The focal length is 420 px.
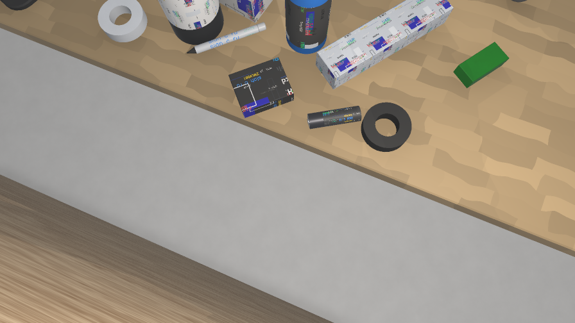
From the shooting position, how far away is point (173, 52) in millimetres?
610

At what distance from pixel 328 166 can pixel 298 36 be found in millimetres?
791

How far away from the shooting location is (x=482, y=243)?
4.131ft

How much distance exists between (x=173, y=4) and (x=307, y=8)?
0.540 feet

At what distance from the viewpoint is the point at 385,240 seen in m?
1.266

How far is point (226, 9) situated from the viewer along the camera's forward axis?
626 mm

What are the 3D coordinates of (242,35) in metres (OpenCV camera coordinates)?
(-0.064, -0.180, 0.605)

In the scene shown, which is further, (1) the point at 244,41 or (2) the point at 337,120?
(1) the point at 244,41

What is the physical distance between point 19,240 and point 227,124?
3.017ft

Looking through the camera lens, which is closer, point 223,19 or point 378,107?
point 378,107

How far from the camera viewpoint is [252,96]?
0.565 meters

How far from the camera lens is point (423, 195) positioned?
0.572 m

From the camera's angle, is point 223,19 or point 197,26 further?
point 223,19

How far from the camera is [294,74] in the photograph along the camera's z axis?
0.598 m

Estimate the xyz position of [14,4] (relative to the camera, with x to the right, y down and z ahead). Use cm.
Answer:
(-40.2, -23.1, 62.2)

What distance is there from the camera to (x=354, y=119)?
1.849ft

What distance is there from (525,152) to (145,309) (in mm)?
505
